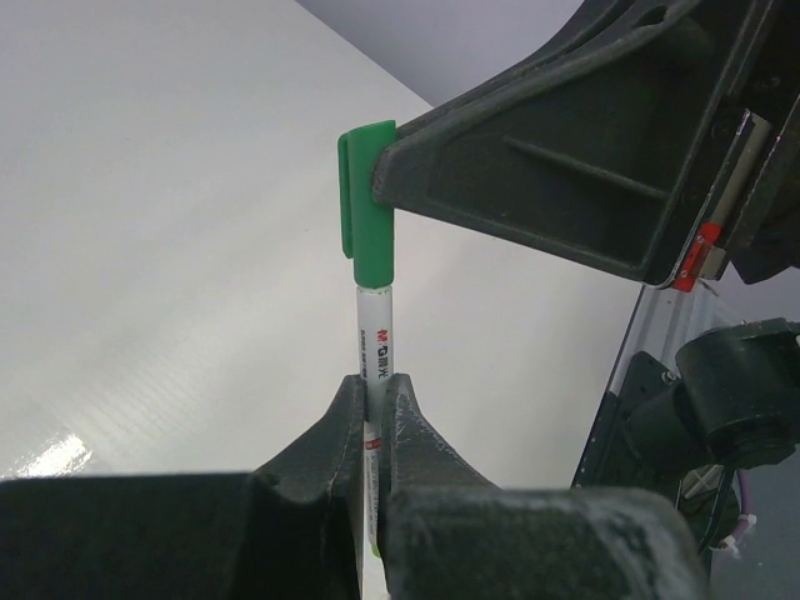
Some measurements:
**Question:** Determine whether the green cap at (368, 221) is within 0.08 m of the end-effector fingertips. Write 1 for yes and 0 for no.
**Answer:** 1

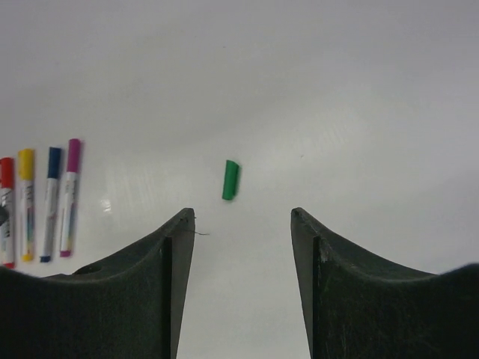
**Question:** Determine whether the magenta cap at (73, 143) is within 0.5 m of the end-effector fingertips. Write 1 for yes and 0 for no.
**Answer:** 1

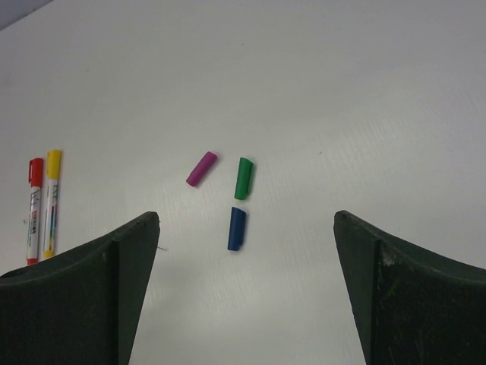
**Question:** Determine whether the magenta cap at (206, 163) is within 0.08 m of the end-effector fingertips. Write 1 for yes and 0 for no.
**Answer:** 0

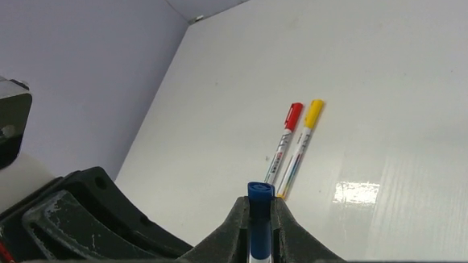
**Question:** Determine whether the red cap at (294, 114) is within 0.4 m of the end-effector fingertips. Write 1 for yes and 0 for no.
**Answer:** 1

